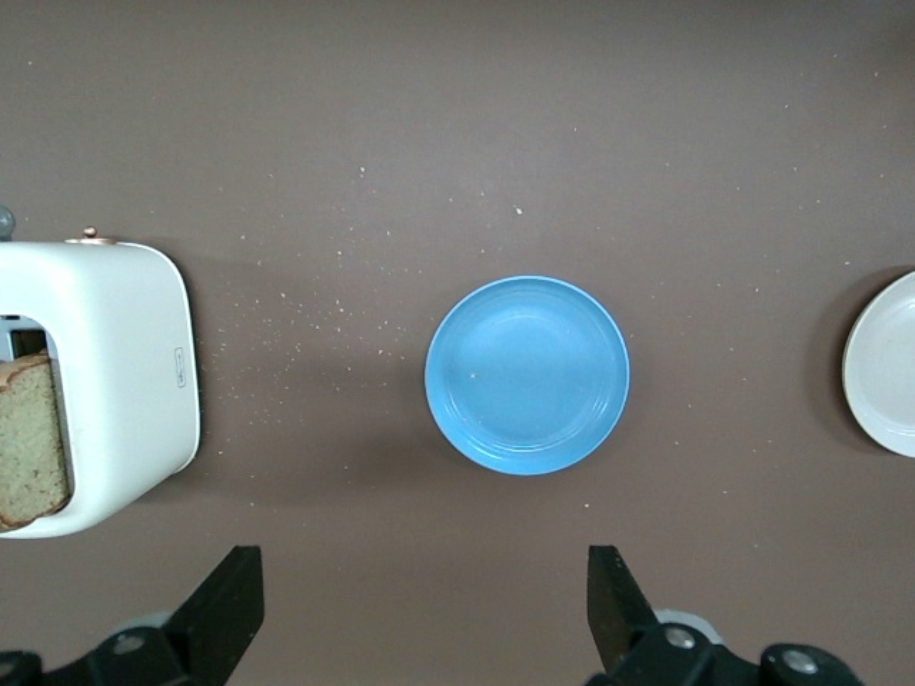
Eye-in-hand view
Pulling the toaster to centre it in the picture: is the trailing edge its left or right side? left
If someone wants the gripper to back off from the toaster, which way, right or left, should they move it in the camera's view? right
